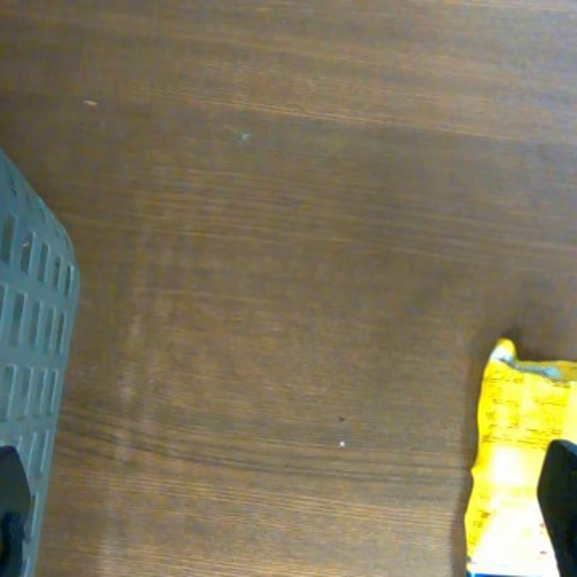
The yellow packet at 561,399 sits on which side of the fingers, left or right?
right
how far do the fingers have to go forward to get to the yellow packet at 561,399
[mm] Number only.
207
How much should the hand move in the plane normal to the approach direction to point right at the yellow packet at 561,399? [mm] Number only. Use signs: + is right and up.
(184, -145)
